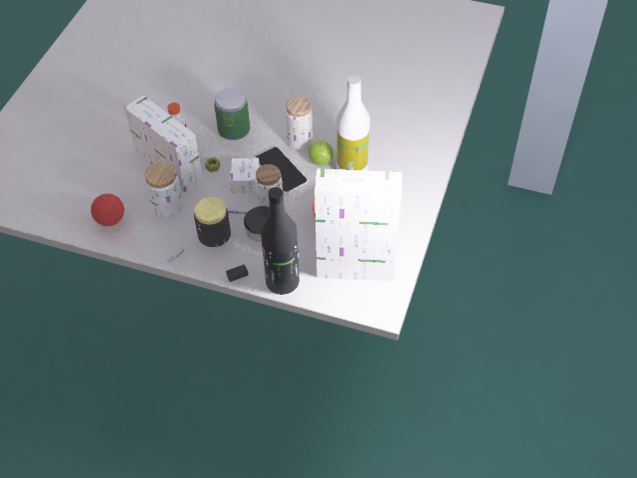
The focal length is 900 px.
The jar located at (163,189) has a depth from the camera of 2.06 m.
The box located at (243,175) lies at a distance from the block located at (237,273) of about 0.27 m.
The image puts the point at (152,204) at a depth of 2.11 m.
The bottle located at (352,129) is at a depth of 2.05 m.
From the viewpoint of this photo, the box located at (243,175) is 2.15 m away.
